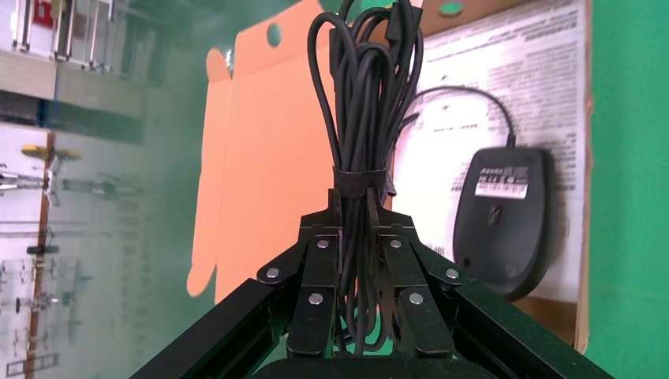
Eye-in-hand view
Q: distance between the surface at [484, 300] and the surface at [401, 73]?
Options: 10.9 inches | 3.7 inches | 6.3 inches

3.7 inches

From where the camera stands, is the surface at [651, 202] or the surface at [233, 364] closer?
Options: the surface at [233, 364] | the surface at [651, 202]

the surface at [233, 364]

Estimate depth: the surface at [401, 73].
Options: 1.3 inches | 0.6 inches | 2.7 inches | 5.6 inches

5.6 inches

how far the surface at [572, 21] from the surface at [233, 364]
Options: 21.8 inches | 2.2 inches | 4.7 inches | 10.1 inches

10.1 inches

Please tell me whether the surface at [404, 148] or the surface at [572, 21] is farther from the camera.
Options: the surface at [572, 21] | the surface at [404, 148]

the surface at [404, 148]

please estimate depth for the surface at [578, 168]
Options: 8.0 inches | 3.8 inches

8.0 inches

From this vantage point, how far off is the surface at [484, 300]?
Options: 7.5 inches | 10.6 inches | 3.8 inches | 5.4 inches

3.8 inches

